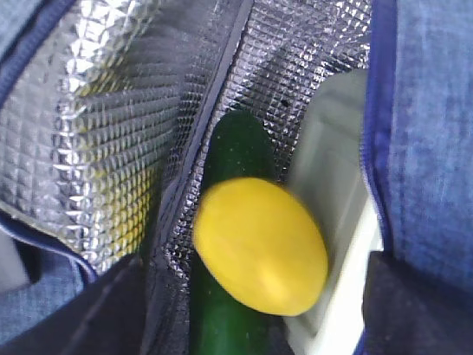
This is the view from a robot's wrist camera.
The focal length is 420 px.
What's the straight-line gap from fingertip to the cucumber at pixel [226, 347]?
The cucumber at pixel [226, 347] lies roughly 77 mm from the fingertips.

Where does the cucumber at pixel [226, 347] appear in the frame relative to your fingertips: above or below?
The cucumber at pixel [226, 347] appears below the fingertips in the frame.

